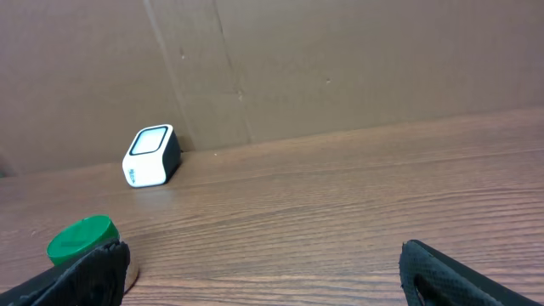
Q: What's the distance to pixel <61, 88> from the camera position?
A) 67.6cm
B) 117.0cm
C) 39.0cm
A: A
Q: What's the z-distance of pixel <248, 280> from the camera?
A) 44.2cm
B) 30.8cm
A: B
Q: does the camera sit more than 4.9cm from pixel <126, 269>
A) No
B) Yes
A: B
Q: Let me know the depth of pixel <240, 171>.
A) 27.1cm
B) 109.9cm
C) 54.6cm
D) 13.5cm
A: C
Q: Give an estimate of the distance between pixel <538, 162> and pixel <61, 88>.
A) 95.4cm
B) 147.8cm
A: A
